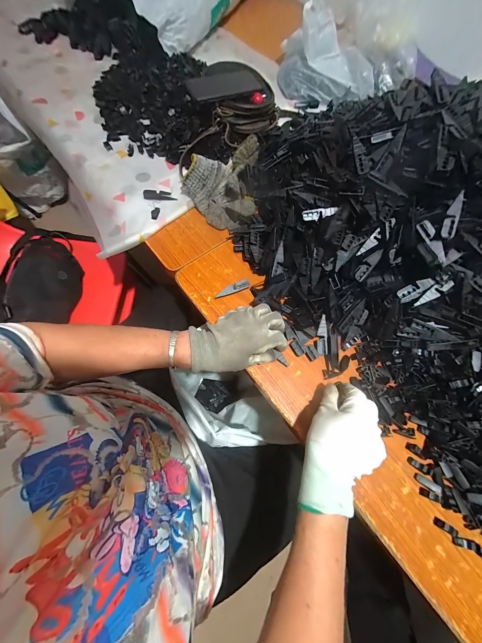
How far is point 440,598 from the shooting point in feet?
1.00

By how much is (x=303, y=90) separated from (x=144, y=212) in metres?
0.55

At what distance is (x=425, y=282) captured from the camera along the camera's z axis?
367 millimetres

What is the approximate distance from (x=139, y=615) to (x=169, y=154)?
69.8cm

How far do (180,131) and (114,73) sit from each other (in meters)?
0.30

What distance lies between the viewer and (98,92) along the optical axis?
59.0 cm

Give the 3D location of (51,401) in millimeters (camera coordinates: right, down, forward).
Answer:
(-195, 82, 249)

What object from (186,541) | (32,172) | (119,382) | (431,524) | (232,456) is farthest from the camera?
(32,172)

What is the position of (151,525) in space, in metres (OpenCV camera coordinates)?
(-0.085, 0.195, 0.231)

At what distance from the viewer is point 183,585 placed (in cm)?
21.4

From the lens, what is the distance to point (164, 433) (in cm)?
38.0

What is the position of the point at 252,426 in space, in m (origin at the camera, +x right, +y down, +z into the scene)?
(0.027, 0.242, 0.558)

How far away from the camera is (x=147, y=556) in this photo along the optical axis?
0.674 ft

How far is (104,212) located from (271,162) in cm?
36.3

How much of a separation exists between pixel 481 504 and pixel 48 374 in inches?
23.38

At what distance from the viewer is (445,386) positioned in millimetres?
365

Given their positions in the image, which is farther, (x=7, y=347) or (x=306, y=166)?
(x=306, y=166)

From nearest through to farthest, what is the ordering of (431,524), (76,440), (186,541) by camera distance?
(76,440) → (186,541) → (431,524)

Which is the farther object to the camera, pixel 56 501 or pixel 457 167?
pixel 457 167

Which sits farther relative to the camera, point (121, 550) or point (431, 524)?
point (431, 524)

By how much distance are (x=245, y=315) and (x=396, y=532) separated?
1.180ft

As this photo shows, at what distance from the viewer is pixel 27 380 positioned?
0.26 meters

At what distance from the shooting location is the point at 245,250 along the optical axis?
448 mm
